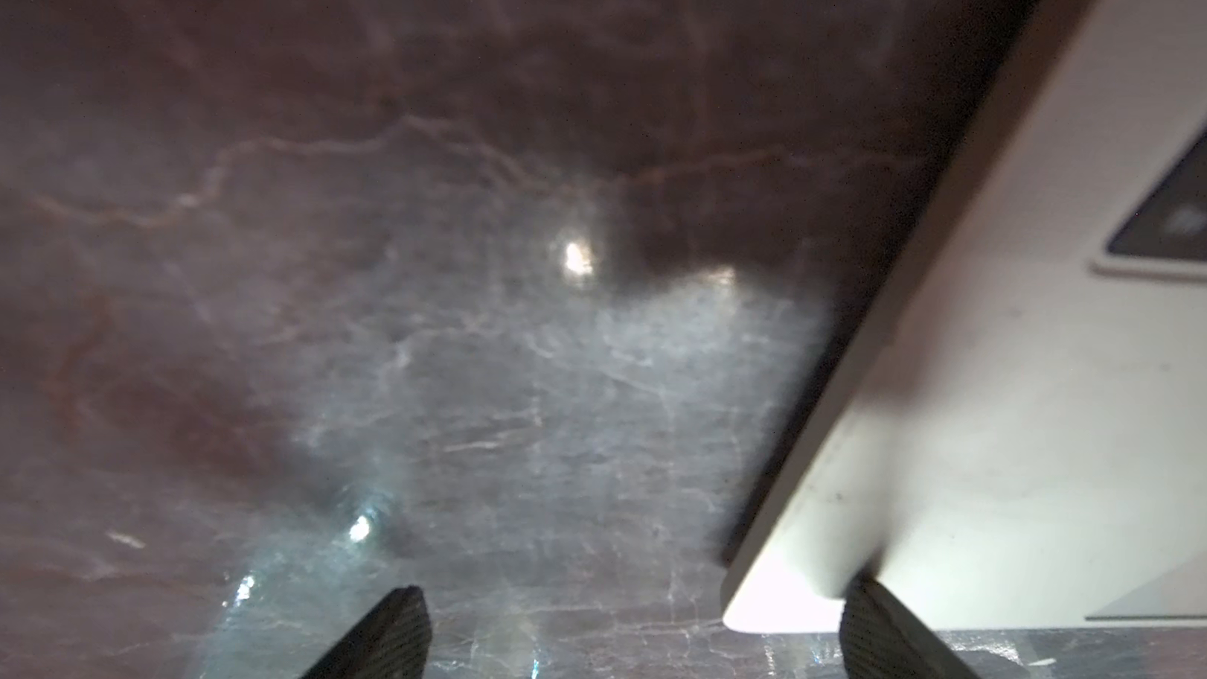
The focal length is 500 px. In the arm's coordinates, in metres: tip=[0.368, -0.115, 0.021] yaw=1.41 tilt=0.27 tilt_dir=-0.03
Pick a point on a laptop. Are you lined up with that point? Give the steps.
Laptop: pixel (1074, 450)
Going straight down, the gripper lands at: (634, 555)
Offset right in the image: about 0.061 m
Offset up in the image: about 0.041 m
Image right, in the arm's axes = (cos(yaw), sin(yaw)) = (cos(1.41), sin(1.41)) = (0.160, 0.987)
Image up, in the arm's axes = (-sin(yaw), cos(yaw)) = (-0.987, 0.160)
Move = offset right * image right + offset up * image up = 0.061 * (0.160, 0.987) + 0.041 * (-0.987, 0.160) = (-0.031, 0.067) m
Goal = tip + move = (0.368, -0.115) + (-0.031, 0.067) = (0.337, -0.048) m
Distance to move = sqrt((-0.031)^2 + 0.067^2) = 0.074 m
Lined up (within 0.02 m)? 0.074 >= 0.02, so no
